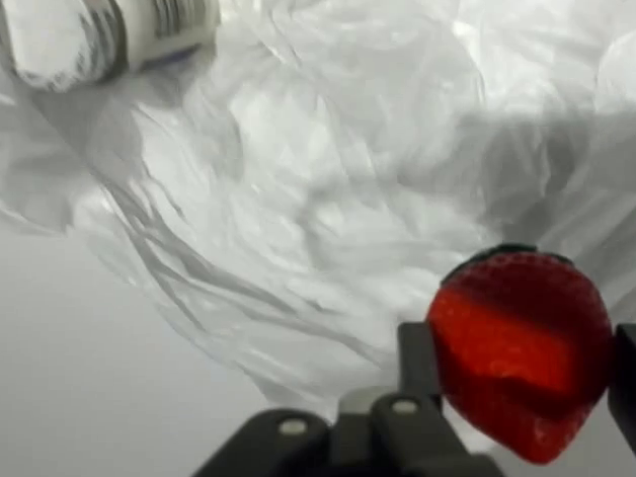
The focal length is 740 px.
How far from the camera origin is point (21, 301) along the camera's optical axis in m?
0.423

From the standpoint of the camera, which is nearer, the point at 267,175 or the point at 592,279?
the point at 592,279

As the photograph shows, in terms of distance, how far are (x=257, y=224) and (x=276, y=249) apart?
0.015 meters

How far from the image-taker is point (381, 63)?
0.985 ft

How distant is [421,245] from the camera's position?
12.86 inches

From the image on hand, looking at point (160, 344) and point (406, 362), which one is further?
point (160, 344)

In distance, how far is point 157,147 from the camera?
34.6 cm

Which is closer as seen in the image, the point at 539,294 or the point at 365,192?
the point at 539,294

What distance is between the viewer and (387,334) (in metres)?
0.345

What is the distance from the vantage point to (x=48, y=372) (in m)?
0.441

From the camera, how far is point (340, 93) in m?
0.311

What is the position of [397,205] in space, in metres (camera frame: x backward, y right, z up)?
(-0.324, 0.035, 0.015)

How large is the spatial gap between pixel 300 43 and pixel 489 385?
0.192 meters

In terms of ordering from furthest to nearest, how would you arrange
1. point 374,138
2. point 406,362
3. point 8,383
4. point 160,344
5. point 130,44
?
1. point 8,383
2. point 160,344
3. point 374,138
4. point 130,44
5. point 406,362

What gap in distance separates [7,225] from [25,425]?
0.207 metres

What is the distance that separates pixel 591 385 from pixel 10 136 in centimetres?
21.6

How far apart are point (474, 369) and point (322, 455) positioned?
0.163 ft

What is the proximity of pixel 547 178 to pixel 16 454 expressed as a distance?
37.2cm

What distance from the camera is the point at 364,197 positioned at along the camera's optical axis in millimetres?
328

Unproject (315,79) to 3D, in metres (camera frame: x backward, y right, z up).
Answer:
(-0.311, 0.000, 0.065)

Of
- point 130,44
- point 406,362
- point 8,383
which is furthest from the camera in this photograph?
point 8,383

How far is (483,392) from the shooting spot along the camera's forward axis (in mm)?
153

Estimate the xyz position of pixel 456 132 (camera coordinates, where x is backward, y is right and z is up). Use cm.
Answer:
(-30.4, 5.7, 4.4)
